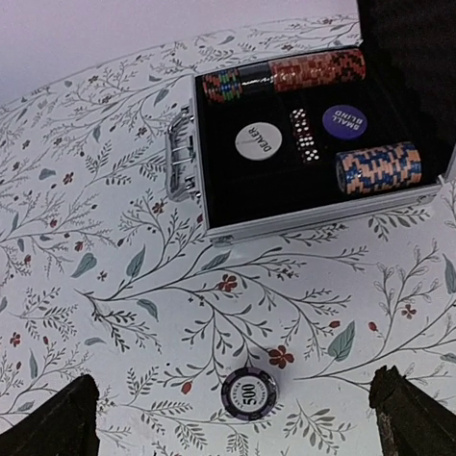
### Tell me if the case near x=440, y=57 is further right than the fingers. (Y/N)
Y.

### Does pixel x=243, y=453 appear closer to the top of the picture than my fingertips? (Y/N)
N.

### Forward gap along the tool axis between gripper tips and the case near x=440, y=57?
13.5cm.

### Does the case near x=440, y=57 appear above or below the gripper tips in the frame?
Above.

